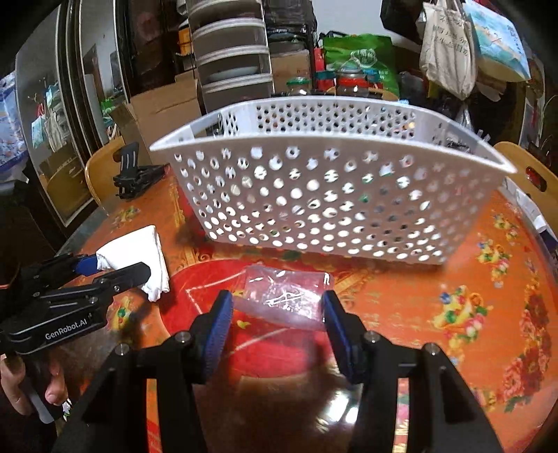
From this vantage point, how far off is the point at [458, 263]?
17.3 centimeters
Of the point at [191, 191] and the point at [118, 196], which has the smaller depth?
the point at [191, 191]
Is the point at [282, 118] or is the point at [310, 388] the farther one from the camera?
the point at [282, 118]
